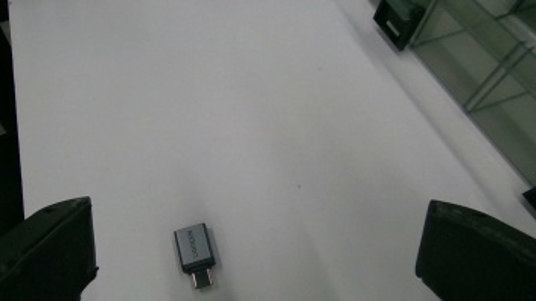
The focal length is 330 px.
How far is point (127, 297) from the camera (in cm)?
14.4
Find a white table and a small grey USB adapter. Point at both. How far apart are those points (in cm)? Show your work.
White table: at (204, 91), depth ≈ 18.7 cm
Small grey USB adapter: at (194, 251), depth ≈ 14.1 cm
Offset across the image ≈ 8.1 cm
Depth offset = 18.7 − 14.1 = 4.6 cm
Total distance = √(offset across the image² + depth offset²) = √(8.1² + 4.6²) = 9.3 cm
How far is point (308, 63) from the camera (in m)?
0.188
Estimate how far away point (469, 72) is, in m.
0.151
